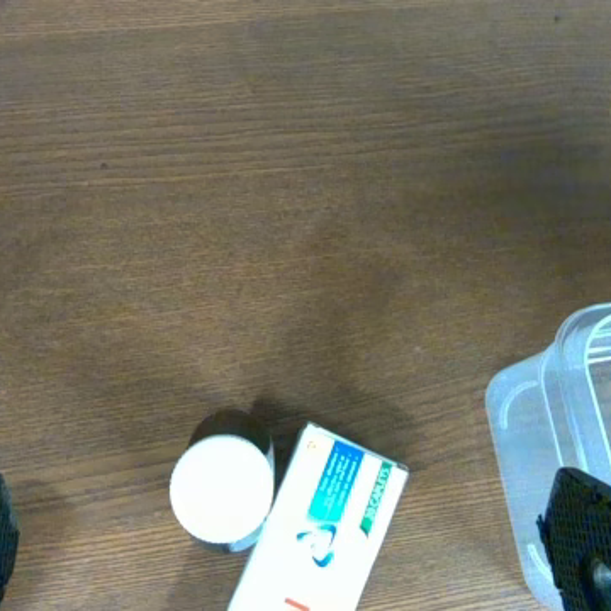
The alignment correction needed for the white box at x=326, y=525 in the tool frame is 0.7 inches right and 4.5 inches down.
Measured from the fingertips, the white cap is 2.6 inches away.
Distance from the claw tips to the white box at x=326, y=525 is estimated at 5.9 inches.
